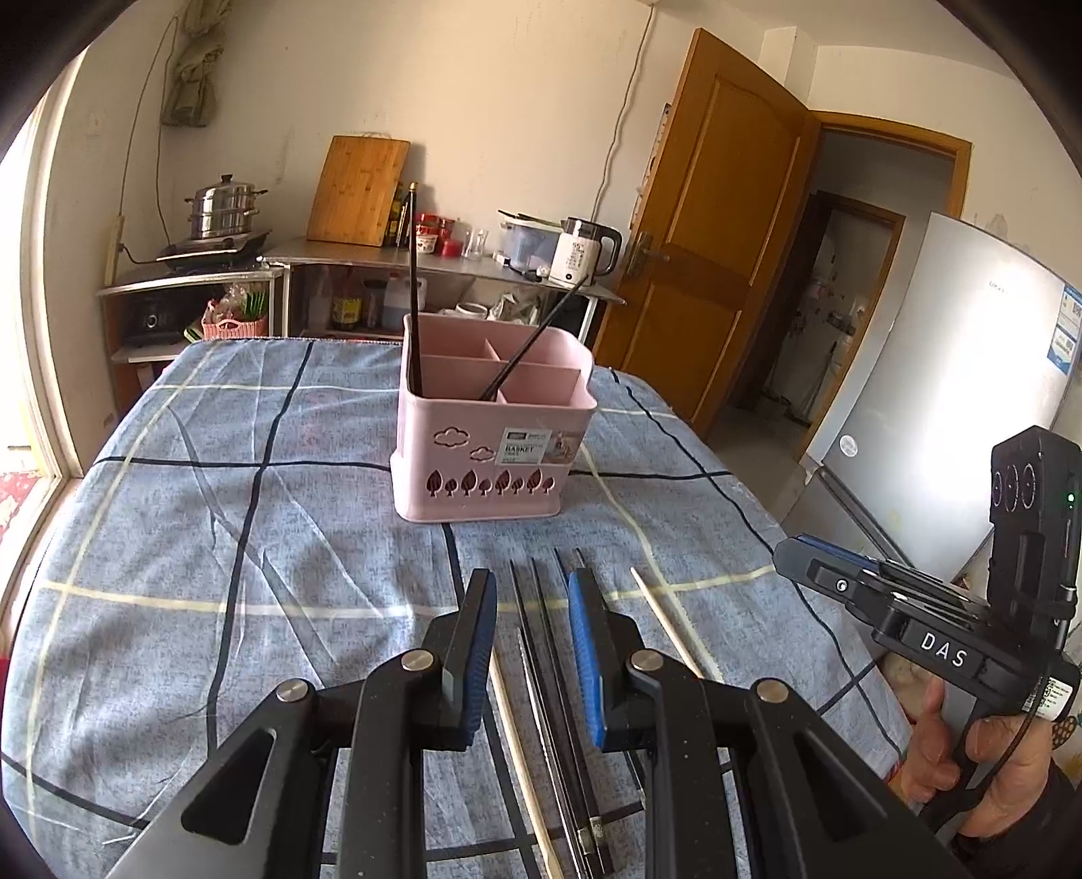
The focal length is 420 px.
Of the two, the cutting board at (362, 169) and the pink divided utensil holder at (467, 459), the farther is the cutting board.
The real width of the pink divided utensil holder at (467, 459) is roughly 14.3 cm.
